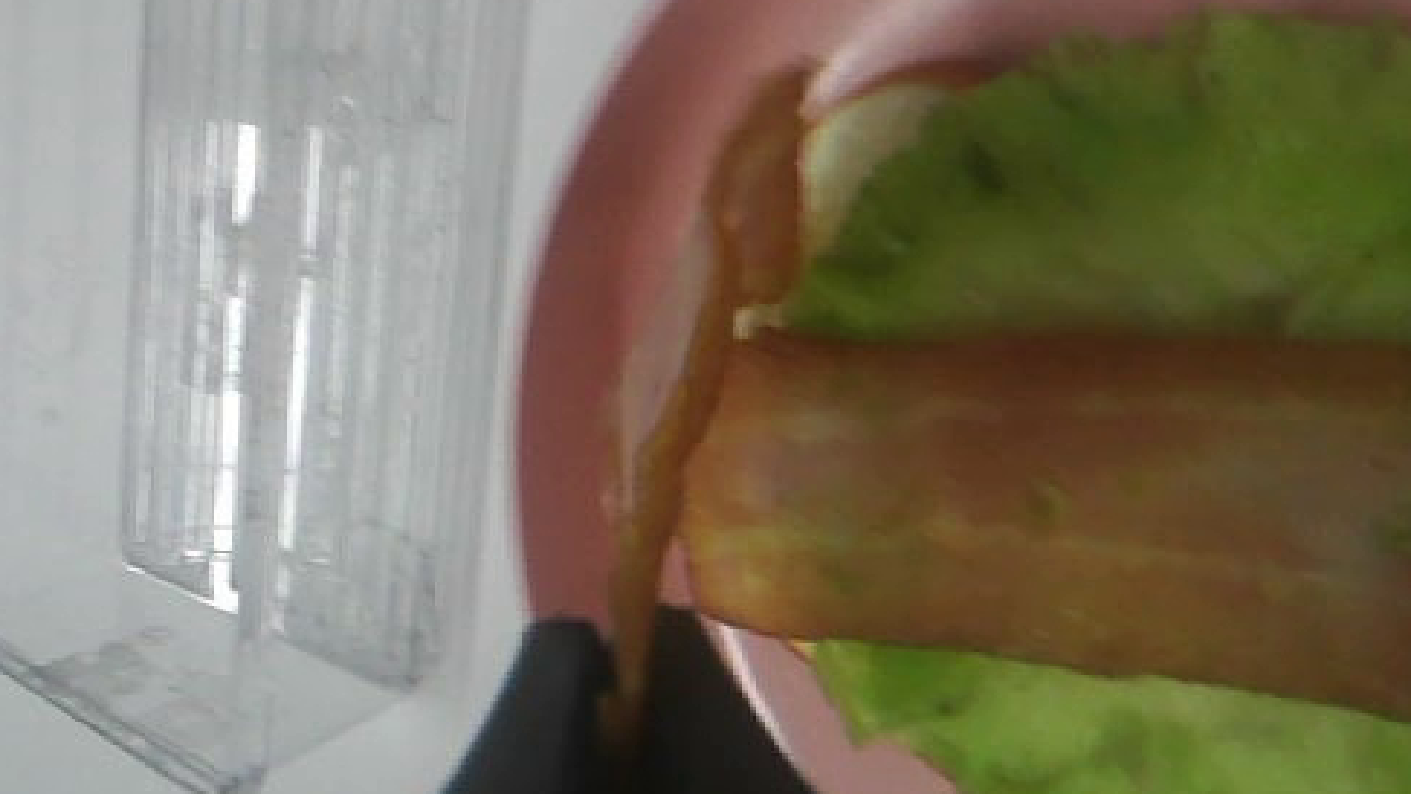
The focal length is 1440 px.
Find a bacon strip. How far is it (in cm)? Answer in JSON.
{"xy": [1264, 514], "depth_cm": 16.6}
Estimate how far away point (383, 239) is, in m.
0.317
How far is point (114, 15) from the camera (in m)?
0.382
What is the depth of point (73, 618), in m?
0.377
